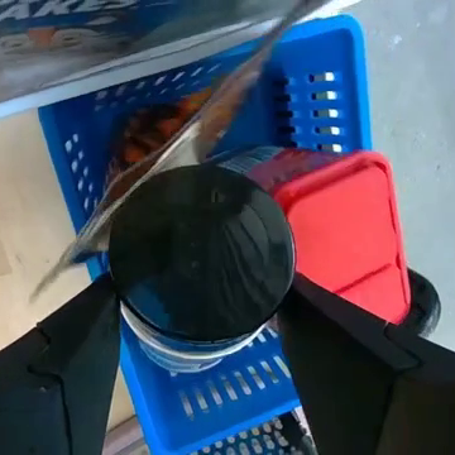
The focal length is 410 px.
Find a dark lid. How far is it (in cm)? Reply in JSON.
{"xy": [200, 244], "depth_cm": 8.9}
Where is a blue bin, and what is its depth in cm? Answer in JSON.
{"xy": [200, 406], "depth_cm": 18.2}
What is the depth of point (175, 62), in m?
0.11
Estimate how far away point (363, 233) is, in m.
0.13
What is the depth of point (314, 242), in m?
0.13
